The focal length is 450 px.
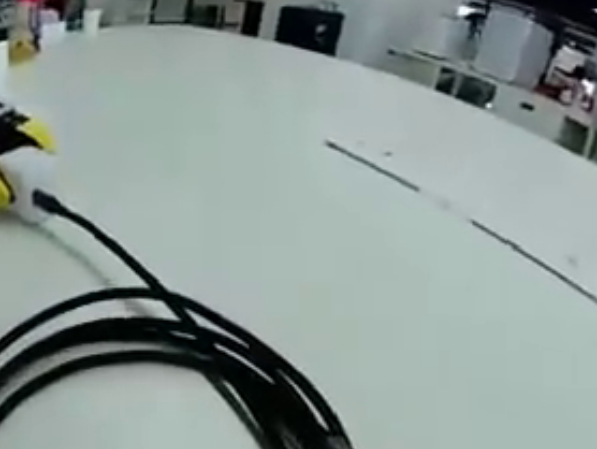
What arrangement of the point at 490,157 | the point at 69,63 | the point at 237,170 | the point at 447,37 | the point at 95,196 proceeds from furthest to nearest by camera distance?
the point at 447,37 > the point at 69,63 > the point at 490,157 > the point at 237,170 > the point at 95,196

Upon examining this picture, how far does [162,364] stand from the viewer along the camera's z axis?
0.563 feet

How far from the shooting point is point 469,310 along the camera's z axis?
0.772 feet

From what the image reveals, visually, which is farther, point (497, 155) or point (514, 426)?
point (497, 155)

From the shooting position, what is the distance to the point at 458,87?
108.91 inches

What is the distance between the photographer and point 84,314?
0.625 ft

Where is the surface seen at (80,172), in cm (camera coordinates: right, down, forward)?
(-17.2, -4.8, 32.9)

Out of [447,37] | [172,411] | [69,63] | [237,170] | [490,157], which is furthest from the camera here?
[447,37]

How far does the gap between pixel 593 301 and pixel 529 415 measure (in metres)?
0.154

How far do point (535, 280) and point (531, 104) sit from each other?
2.179 m

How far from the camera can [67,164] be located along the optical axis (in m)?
0.342

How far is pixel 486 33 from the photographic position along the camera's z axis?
2.249m

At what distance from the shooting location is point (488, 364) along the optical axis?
0.649 ft

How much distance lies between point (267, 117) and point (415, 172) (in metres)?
0.194

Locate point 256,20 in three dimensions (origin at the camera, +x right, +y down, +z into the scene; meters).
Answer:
(-0.388, -1.729, 3.529)

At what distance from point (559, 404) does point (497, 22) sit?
8.294 feet

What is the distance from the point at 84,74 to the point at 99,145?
41.8cm

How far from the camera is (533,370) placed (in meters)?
0.198

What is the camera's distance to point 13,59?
83.3 centimetres

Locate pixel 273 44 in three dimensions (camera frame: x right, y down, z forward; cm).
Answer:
(-9.1, -58.0, 136.6)

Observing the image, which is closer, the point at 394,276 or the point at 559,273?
the point at 394,276

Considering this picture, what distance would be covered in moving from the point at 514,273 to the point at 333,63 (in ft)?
3.191

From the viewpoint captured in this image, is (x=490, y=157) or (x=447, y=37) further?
(x=447, y=37)
